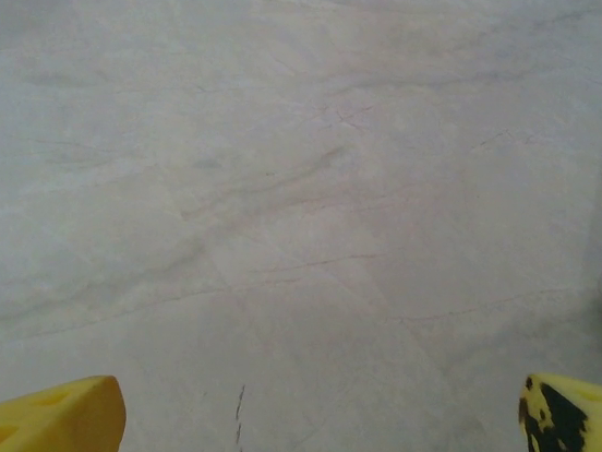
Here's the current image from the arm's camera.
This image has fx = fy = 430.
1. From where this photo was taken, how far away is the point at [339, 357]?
about 175 millimetres
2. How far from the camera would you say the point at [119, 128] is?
about 244 millimetres
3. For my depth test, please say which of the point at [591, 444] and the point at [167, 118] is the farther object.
the point at [167, 118]
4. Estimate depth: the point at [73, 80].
about 266 millimetres
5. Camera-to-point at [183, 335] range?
about 178 millimetres
